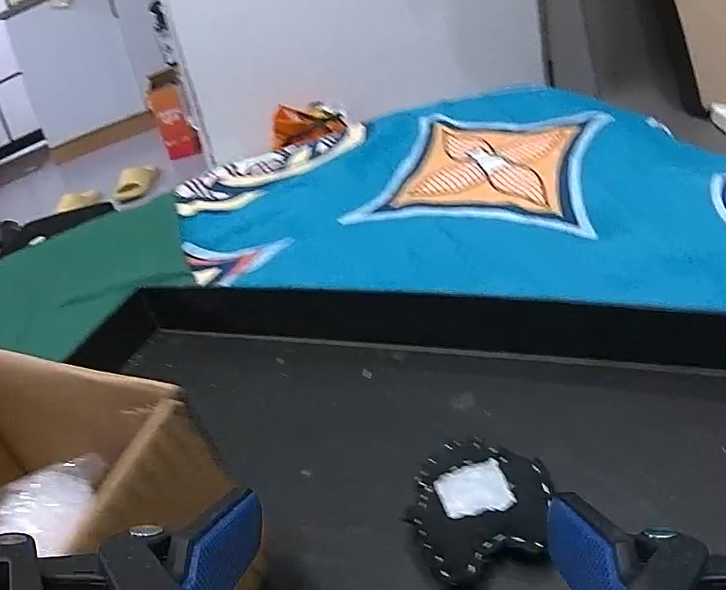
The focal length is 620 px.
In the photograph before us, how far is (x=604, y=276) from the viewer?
1.075 feet

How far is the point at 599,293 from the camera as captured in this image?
31.6 centimetres

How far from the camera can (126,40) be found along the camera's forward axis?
7.489ft

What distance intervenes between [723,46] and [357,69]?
1.054m

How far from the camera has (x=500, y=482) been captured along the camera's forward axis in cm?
20.7

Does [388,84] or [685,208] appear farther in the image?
[388,84]

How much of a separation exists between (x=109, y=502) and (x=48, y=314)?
367mm

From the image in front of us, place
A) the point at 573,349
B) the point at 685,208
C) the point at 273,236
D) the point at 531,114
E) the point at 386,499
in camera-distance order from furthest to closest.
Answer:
1. the point at 531,114
2. the point at 273,236
3. the point at 685,208
4. the point at 573,349
5. the point at 386,499

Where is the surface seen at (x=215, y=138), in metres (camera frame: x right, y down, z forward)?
(-0.388, -0.413, 1.574)

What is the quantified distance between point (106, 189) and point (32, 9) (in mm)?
956

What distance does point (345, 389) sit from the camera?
0.293 metres

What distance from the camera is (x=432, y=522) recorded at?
0.203 m

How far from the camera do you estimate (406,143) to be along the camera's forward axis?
0.535m

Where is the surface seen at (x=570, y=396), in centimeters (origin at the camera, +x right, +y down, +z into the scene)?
(8.8, 4.2, 25.2)

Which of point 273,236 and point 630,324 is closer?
point 630,324

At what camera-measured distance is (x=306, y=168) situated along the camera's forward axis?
0.540 metres

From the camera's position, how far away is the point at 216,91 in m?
1.499

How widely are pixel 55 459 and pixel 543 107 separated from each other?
1.593 ft

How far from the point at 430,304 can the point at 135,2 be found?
8.076 ft

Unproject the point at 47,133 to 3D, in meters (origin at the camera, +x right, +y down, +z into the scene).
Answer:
(-1.375, -0.722, 2.410)

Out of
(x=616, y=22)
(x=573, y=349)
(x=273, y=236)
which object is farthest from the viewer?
(x=616, y=22)

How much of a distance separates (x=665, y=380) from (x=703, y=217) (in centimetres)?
15.6
